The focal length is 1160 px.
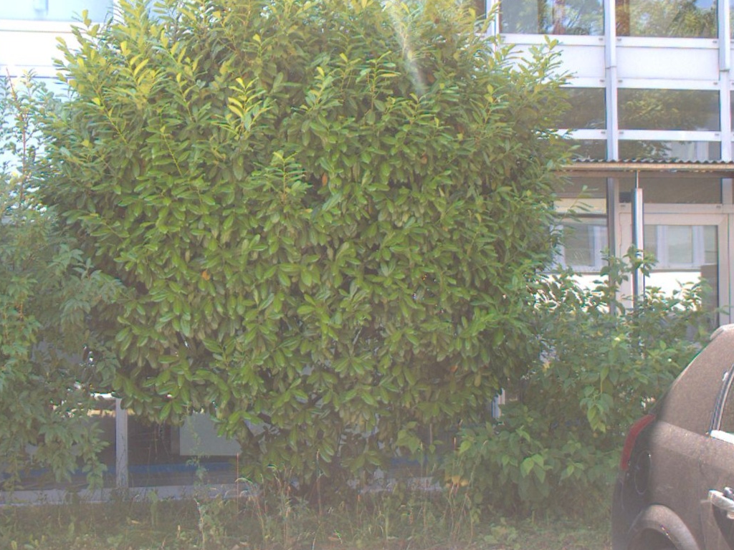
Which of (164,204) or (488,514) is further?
(488,514)

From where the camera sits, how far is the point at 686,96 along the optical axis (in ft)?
40.0

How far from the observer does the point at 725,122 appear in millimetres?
13568

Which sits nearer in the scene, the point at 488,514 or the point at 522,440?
the point at 522,440

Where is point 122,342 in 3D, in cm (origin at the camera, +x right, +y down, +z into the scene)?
(-142, 38, 669)

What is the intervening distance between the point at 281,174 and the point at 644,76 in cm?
629

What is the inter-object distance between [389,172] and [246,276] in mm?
1012

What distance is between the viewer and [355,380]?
711 centimetres

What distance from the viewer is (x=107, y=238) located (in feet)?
21.9

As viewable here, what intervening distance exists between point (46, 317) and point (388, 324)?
6.56 ft

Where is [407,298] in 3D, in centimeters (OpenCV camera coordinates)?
(24, 14, 681)

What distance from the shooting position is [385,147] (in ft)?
21.7

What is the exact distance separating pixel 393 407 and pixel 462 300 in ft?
2.65

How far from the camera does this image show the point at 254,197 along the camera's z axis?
253 inches

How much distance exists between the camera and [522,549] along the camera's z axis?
683cm

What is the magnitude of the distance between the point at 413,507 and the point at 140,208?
2.78 meters

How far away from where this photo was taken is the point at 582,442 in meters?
7.24

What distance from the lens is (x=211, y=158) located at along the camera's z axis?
647cm

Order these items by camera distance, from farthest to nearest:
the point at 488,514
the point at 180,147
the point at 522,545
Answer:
the point at 488,514
the point at 522,545
the point at 180,147

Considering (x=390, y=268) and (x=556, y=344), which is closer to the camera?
(x=390, y=268)

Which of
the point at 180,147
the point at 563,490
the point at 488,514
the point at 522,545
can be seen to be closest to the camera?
the point at 180,147

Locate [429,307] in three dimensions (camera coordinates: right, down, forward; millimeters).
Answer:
(367, 184, 6856)

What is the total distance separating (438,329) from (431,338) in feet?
0.28
